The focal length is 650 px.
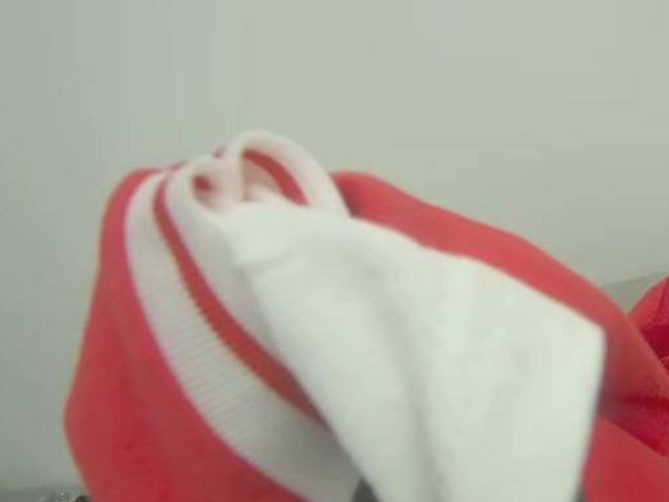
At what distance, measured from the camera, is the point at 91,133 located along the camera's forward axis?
0.866 metres

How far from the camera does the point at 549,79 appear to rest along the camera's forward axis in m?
0.735

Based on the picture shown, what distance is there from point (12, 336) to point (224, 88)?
474mm

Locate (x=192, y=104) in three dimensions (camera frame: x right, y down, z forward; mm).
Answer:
(-156, -161, 829)

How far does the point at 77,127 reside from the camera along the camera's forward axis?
86.7 cm

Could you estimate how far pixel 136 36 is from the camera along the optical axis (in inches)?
32.22

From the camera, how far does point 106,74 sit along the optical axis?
0.839m

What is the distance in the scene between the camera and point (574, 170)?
757 mm

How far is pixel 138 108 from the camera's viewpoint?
84.4 cm

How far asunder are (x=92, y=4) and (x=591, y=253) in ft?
2.051

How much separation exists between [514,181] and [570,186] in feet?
0.218

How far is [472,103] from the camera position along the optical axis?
761 millimetres

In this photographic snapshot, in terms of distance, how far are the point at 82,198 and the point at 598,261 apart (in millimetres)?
644

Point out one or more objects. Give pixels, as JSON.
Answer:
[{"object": "jersey", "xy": [225, 455]}]

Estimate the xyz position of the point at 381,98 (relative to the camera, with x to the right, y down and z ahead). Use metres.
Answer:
(0.056, -0.167, 0.781)
